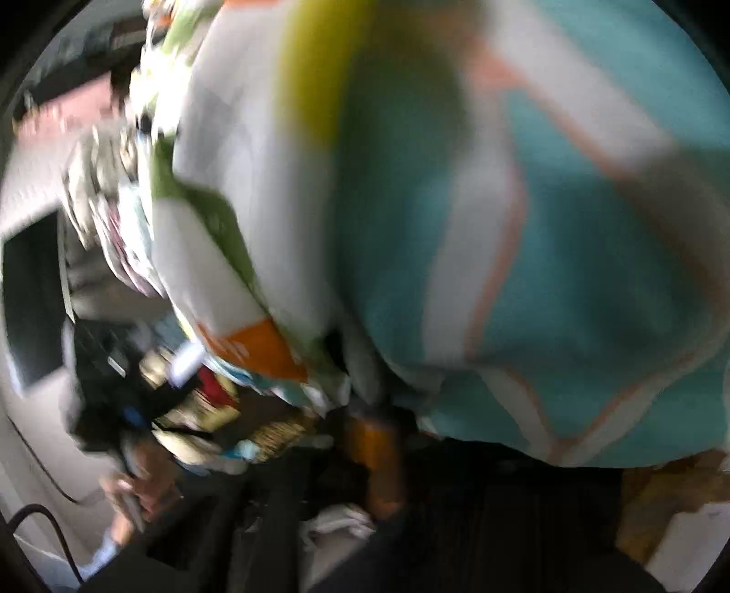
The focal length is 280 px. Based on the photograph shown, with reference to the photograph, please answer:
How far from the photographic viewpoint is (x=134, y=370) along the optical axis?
0.201 metres
